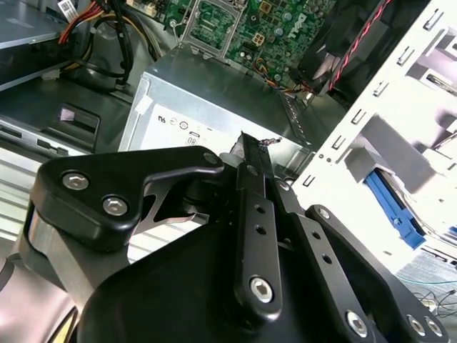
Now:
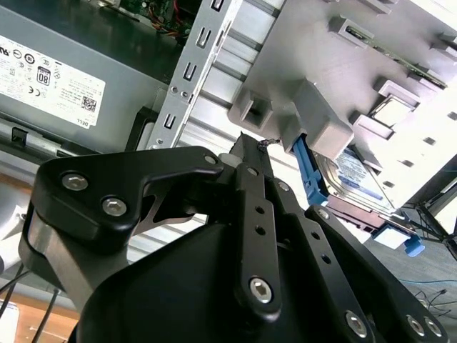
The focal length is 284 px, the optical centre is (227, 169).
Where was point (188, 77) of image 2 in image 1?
[335, 147]
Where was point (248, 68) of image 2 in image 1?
hidden
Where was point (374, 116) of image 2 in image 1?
[438, 149]
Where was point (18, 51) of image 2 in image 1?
[174, 119]
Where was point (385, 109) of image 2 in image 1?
[450, 143]
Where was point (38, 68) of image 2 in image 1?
[190, 133]
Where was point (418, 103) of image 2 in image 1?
out of view
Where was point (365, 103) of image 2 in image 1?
[430, 137]
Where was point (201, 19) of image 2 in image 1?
[360, 103]
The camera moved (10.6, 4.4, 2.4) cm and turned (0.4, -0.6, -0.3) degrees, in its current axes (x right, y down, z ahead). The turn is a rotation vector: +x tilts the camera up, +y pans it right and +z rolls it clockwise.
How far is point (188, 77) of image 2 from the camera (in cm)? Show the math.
Match in image 1: (335, 147)
Lens distortion: small
Corrected for the turn = (335, 147) rotated by (-0.4, 0.6, 0.3) degrees = (338, 149)
Parallax in x = 338 - 188 = 150 px
Pixels from centre = 338 - 227 = 111 px
Depth = (focal length * move right - pixels from centre * move ahead) / parallax = (284 * 10.6 - 111 * 2.4) / 150 = (3010.4 - 266.4) / 150 = 2744 / 150 = 18.3 cm
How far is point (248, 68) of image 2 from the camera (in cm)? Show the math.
Match in image 1: hidden, so can't triangulate
Depth by eye ~ 34.1 cm
